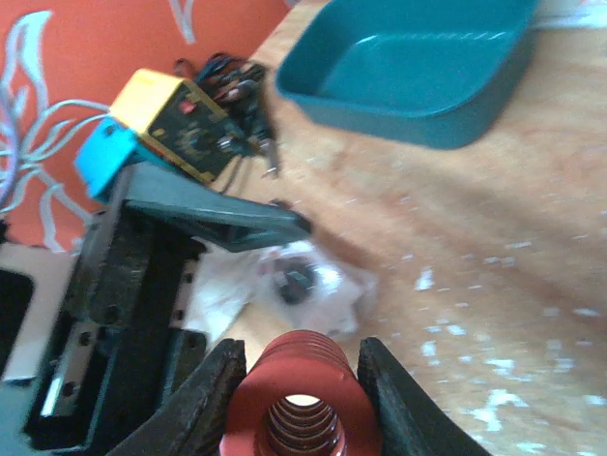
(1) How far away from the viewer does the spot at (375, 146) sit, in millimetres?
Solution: 384 millimetres
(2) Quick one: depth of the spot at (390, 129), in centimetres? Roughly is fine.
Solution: 35 centimetres
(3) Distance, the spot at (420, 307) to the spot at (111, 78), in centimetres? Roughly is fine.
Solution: 56 centimetres
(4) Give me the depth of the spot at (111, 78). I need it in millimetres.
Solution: 570 millimetres
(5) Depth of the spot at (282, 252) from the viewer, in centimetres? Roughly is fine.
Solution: 32 centimetres
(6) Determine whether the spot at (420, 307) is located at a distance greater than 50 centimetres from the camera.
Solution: nope
